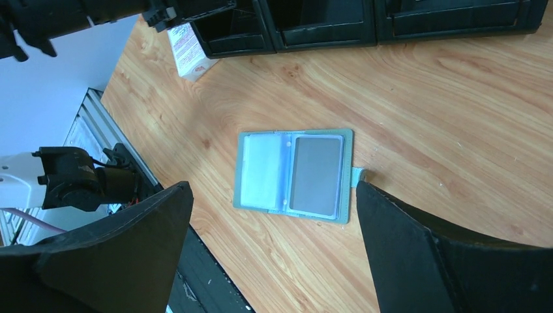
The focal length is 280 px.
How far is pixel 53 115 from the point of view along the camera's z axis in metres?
0.640

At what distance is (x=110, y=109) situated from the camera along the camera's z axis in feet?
1.961

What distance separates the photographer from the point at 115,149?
0.550m

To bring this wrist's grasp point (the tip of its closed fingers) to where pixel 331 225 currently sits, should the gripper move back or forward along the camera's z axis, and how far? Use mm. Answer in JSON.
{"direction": "forward", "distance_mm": 163}

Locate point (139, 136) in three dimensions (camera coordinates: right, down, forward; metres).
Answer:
(-0.253, -0.035, 0.528)

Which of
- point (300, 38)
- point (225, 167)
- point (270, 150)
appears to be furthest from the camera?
point (225, 167)

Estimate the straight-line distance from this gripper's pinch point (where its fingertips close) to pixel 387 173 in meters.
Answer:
0.184

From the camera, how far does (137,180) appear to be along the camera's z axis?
0.489 meters

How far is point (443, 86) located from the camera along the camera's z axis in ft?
0.878

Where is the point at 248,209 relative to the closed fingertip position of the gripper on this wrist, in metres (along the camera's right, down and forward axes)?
(-0.028, 0.055, 0.227)

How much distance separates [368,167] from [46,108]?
0.702 metres

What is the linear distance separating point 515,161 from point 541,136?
2.6 cm

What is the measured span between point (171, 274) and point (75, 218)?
1.994ft

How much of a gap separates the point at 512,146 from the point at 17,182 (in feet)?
1.763

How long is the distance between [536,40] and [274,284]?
355 mm

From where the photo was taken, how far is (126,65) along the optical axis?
0.583 meters

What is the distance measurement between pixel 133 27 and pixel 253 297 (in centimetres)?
60.4

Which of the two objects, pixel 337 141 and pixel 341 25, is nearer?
pixel 341 25

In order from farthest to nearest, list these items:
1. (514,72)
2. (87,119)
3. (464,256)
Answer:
(87,119), (514,72), (464,256)

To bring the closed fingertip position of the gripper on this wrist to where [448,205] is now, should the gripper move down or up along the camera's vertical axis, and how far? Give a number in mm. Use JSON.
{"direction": "down", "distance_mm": 29}

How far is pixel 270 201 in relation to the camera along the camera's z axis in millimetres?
347

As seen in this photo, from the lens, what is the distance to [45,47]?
260 mm

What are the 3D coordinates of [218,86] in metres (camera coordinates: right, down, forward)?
(-0.084, -0.106, 0.430)

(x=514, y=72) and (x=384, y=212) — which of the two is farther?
(x=514, y=72)

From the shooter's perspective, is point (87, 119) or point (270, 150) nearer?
point (270, 150)

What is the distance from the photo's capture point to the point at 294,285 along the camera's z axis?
0.329 m

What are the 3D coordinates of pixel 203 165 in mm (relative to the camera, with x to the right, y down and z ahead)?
(-107, 16, 429)
